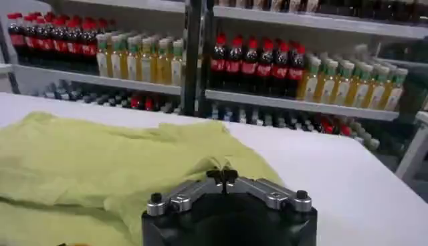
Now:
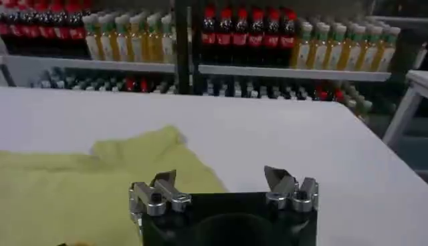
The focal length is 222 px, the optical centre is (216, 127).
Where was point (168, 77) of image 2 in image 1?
[174, 99]
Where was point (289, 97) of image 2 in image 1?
[294, 128]
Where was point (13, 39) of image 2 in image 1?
[26, 50]
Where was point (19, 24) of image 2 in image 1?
[34, 36]
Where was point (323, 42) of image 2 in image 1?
[331, 77]
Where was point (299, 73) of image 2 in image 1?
[306, 105]
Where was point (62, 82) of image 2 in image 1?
[67, 95]
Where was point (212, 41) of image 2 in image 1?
[221, 67]
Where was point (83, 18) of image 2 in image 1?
[98, 36]
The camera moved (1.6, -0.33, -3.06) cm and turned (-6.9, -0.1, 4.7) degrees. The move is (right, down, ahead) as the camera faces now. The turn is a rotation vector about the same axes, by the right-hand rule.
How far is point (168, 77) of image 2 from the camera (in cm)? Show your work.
In image 1: (174, 99)
Lens distortion: small
Corrected for the turn = (174, 99) rotated by (6.9, 0.1, -4.7) degrees = (170, 75)
Shift in x = 170 - 168 = 2 px, too small to triangulate
Estimated depth ≈ 128.0 cm
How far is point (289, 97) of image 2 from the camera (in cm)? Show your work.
In image 1: (294, 128)
Lens distortion: small
Corrected for the turn = (294, 128) rotated by (6.9, 0.1, -4.7) degrees = (294, 95)
Shift in x = 294 - 289 = 5 px, too small to triangulate
Estimated depth ≈ 115.0 cm
